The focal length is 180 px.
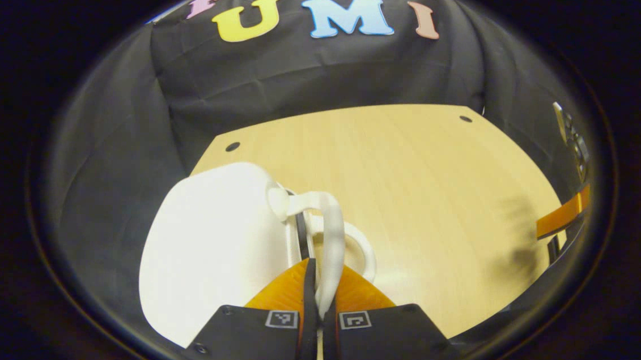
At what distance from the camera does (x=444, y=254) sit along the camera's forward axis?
0.225 metres

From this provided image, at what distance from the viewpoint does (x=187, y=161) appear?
1.077 meters

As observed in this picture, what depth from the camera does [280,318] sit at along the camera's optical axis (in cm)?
6.1

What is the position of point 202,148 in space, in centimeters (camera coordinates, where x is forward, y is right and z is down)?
(104.0, -81.3, -25.7)

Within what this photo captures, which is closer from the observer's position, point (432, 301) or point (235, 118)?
point (432, 301)

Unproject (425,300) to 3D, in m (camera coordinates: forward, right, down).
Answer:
(0.178, 0.157, 0.202)

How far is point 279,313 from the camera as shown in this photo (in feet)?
0.212

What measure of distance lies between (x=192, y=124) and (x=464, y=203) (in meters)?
1.374

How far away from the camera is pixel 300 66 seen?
2.346 ft

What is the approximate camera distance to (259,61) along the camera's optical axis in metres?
0.687

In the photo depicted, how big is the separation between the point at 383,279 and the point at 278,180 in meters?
0.324

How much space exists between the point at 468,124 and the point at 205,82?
129.3cm

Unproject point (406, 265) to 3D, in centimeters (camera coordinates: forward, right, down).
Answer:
(23.0, 13.5, 15.1)

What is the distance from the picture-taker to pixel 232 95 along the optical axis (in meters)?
0.806

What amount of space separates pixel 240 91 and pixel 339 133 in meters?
0.664

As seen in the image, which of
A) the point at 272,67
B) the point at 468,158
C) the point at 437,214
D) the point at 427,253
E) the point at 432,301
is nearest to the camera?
the point at 432,301

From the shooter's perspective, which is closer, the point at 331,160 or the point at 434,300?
the point at 434,300

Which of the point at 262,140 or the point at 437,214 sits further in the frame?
the point at 262,140

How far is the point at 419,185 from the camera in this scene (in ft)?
1.112

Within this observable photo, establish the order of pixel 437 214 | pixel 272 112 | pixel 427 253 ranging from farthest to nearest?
pixel 272 112
pixel 437 214
pixel 427 253

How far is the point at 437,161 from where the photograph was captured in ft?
1.255

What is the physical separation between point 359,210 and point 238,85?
3.028 feet

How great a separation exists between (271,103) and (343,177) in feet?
2.325
